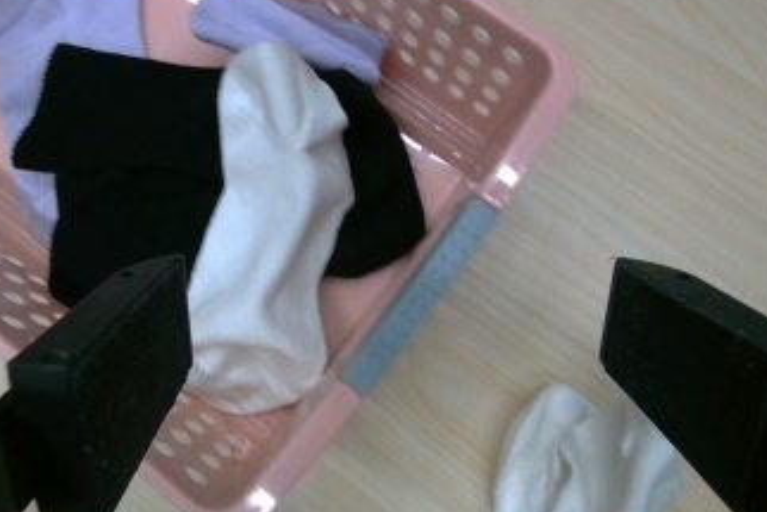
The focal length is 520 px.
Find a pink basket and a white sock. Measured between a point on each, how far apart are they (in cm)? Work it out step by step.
Pink basket: pixel (479, 77), depth ~ 22.8 cm
White sock: pixel (284, 205), depth ~ 22.3 cm
Difference in the image plane ~ 10.3 cm
Depth difference = 22.8 - 22.3 = 0.5 cm
Straight-line distance = sqrt(difference in the image plane**2 + depth difference**2) = sqrt(10.3**2 + 0.5**2) = 10.3 cm
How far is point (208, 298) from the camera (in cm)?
22.4
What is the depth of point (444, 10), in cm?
20.7
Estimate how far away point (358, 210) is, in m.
0.252
